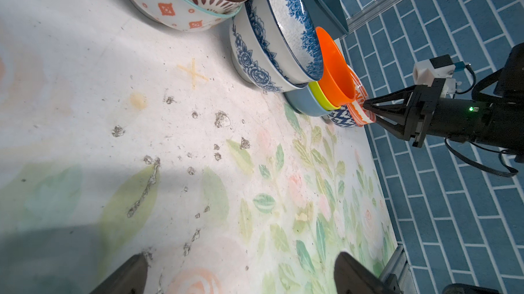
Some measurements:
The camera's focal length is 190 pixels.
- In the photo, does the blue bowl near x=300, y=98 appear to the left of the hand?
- no
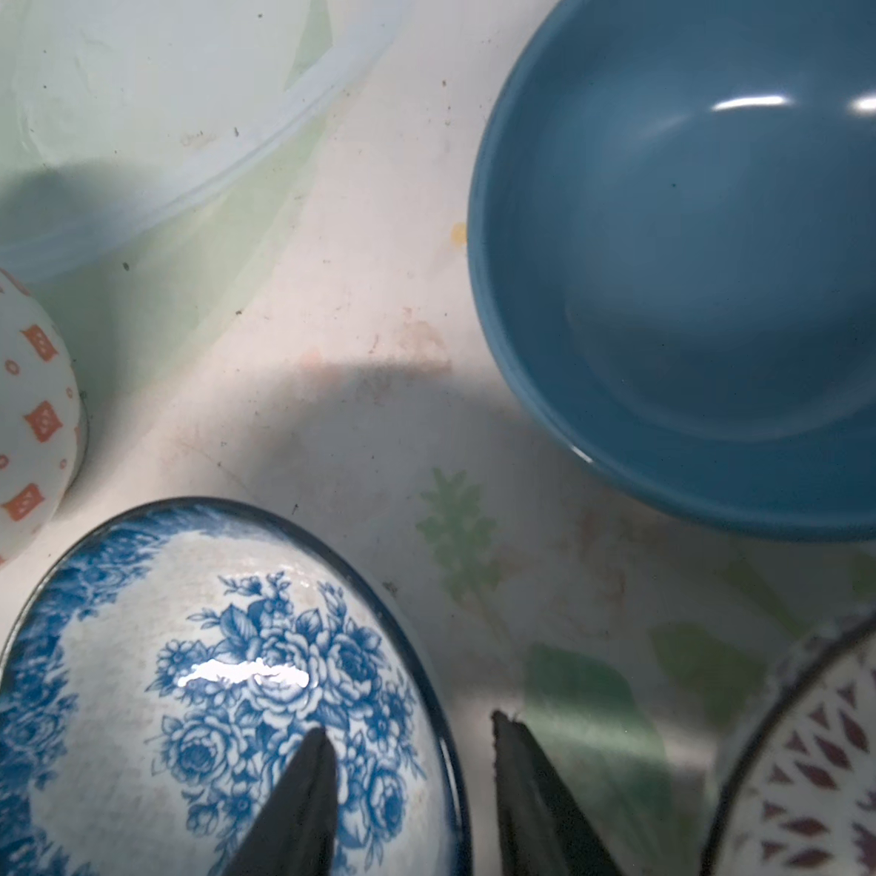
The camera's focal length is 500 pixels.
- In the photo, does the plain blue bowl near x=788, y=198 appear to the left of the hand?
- no
